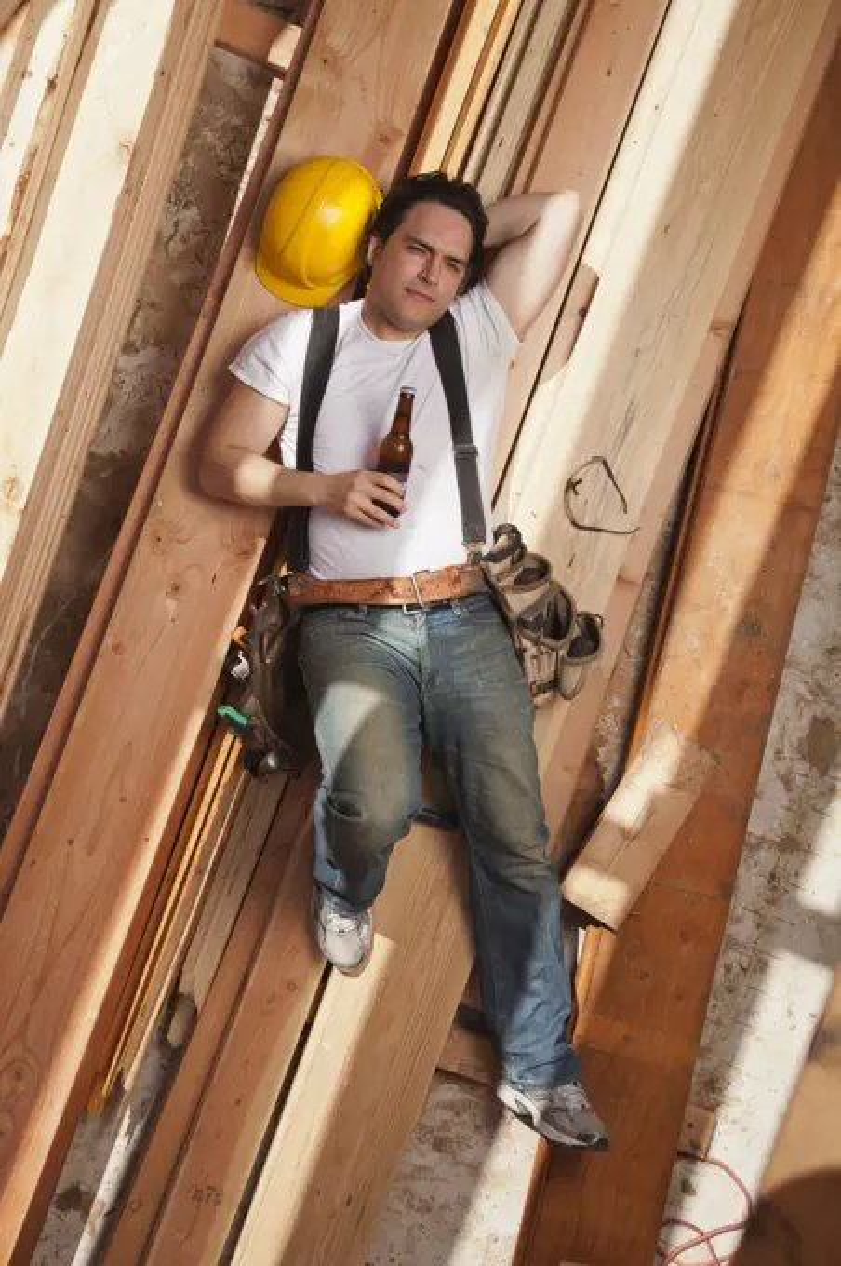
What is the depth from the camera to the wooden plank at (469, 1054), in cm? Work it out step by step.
Opposite edges: (437, 1059), (495, 1082)
True size across the view: about 17.5 cm
Apparent size = sqrt((495 - 437)^2 + (1082 - 1059)^2) = 62 px
Focal length: about 1200 px
Distance = focal length * true size / apparent size = 1200 * 17.5 / 62 = 338.7 cm
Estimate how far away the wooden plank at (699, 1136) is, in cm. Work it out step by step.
Opposite edges: (702, 1107), (691, 1159)
True size across the view: about 15.7 cm
Apparent size = sqrt((702 - 691)^2 + (1159 - 1107)^2) = 53 px
Distance = focal length * true size / apparent size = 1200 * 15.7 / 53 = 355.5 cm
